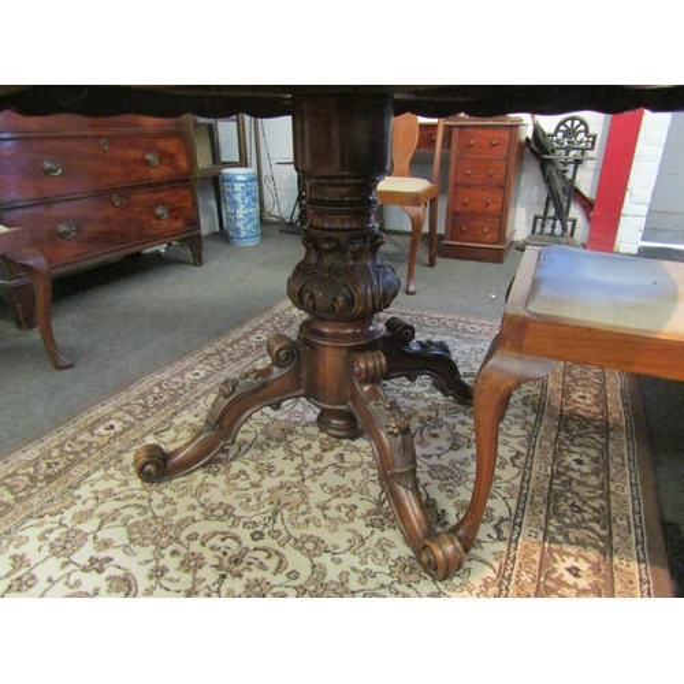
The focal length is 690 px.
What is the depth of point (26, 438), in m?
1.554
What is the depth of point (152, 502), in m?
1.378
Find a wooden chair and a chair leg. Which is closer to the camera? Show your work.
Wooden chair: pixel (413, 188), depth ≈ 243.4 cm
Chair leg: pixel (489, 423), depth ≈ 115.6 cm
Compare the depths: 115.6 < 243.4
Closer: chair leg
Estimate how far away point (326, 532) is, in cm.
130.9
